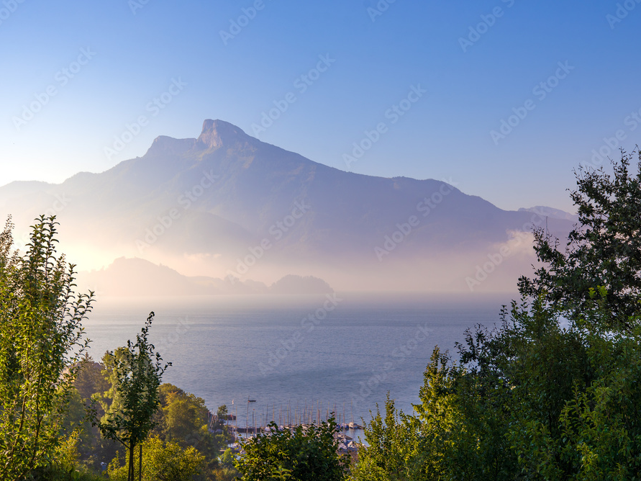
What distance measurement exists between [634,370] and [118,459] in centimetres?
4620

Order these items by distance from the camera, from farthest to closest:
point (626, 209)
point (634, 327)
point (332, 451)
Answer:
point (626, 209)
point (332, 451)
point (634, 327)

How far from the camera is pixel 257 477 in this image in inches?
348

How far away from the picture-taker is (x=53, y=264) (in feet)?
32.9

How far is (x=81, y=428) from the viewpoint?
10.5 metres

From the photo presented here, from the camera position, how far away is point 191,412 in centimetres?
4777

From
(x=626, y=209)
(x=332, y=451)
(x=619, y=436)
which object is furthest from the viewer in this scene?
(x=626, y=209)

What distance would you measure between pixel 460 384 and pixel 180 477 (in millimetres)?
18043

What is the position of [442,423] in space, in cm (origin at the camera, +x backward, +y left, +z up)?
(-1275, -350, -521)

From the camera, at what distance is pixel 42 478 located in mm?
17394

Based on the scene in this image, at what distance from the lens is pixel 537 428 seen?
7592mm

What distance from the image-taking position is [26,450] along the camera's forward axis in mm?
9049

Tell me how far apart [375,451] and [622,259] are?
452 inches

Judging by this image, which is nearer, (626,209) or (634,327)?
(634,327)

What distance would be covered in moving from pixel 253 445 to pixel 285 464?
74 centimetres

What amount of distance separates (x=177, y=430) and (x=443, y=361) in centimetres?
3785

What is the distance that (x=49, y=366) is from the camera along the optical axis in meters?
9.39

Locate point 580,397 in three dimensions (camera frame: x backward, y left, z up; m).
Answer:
(-6.88, -4.04, -2.43)

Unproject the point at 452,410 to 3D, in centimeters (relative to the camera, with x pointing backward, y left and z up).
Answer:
(-1247, -371, -473)

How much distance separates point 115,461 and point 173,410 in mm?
9533

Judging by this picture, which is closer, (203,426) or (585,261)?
(585,261)

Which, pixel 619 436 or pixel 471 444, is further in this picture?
pixel 471 444

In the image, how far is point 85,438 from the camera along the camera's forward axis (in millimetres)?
46474
